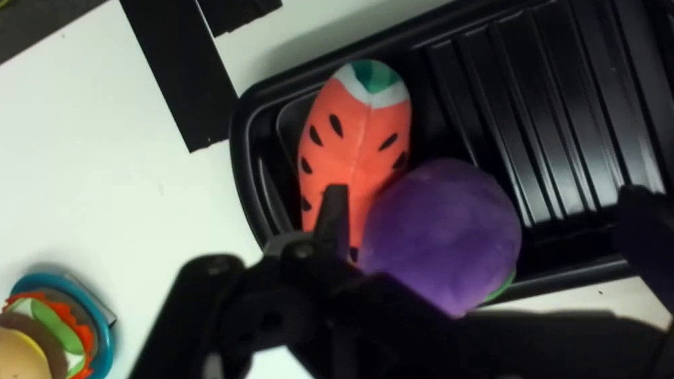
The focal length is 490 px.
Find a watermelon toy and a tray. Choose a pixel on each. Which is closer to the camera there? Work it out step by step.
Watermelon toy: at (353, 144), depth ≈ 22.3 cm
Tray: at (575, 71), depth ≈ 24.8 cm
Compare the depths: 22.3 < 24.8
Answer: watermelon toy
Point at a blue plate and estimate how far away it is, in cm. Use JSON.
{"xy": [40, 280], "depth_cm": 37.2}
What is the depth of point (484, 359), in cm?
7.4
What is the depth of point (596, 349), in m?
0.09
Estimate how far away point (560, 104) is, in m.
0.25
